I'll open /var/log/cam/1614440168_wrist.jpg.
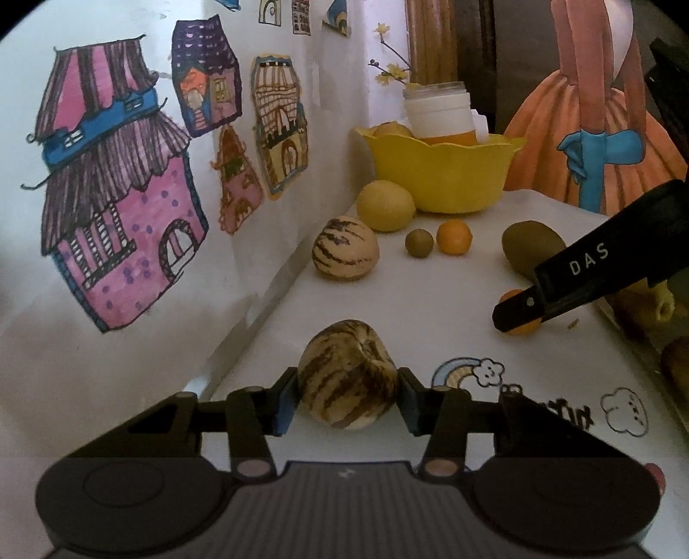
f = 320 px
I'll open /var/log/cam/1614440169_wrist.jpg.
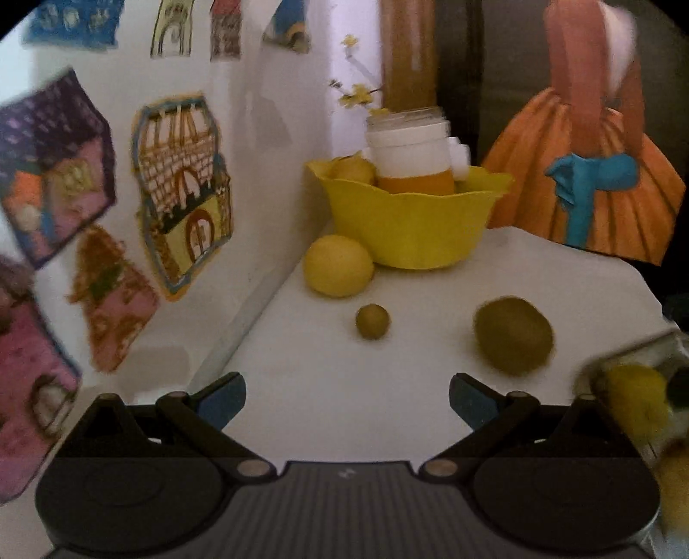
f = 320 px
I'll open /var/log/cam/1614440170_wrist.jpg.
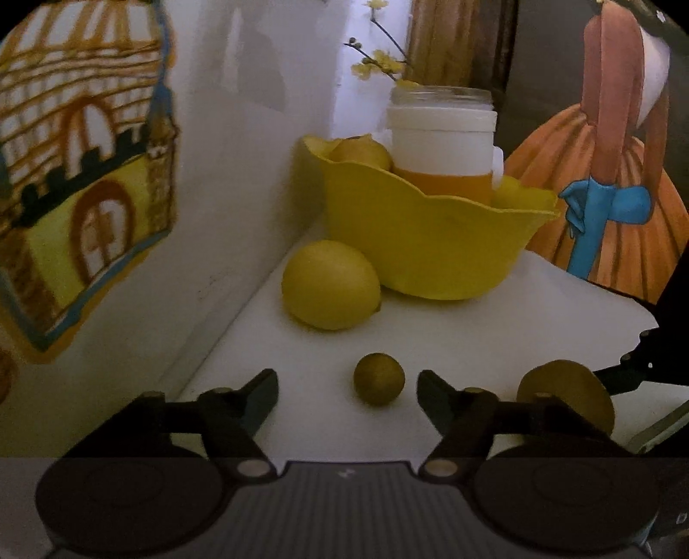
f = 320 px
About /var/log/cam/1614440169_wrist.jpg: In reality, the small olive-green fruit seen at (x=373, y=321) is 2.6 cm wide.
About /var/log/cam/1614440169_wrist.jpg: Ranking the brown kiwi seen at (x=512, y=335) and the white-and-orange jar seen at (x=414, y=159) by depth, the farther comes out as the white-and-orange jar.
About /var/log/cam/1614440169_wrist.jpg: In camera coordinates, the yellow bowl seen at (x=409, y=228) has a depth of 27.0 cm.
